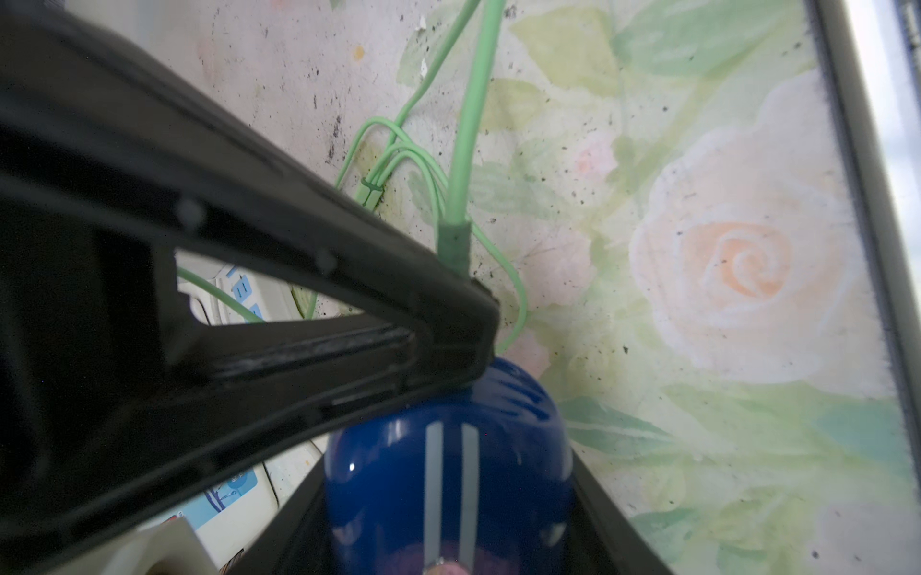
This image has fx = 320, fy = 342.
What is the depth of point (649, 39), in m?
0.114
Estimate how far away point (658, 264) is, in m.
0.127
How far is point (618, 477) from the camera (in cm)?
15.3
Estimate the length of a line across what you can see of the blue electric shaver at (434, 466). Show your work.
True size ≈ 5.3 cm
Edges: (324, 466), (572, 466)
Size in pixels = 572 - 324 = 248 px
